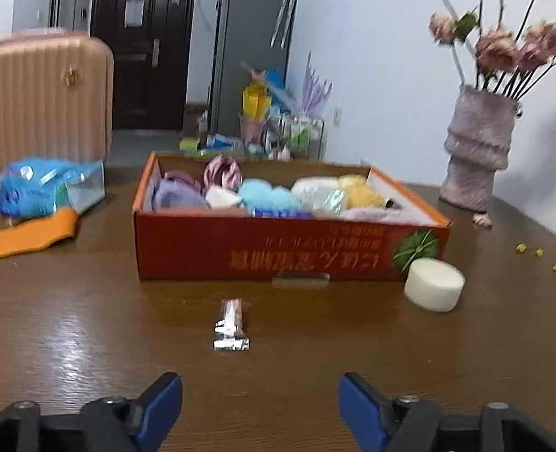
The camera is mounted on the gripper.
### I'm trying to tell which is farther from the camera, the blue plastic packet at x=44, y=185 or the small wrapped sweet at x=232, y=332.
the blue plastic packet

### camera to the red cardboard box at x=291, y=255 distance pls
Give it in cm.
approximately 39.6cm

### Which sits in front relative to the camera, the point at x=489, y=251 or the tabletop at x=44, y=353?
the tabletop at x=44, y=353

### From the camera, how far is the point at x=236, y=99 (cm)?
approximately 311.8cm

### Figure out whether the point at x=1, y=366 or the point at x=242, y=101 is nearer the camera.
the point at x=1, y=366

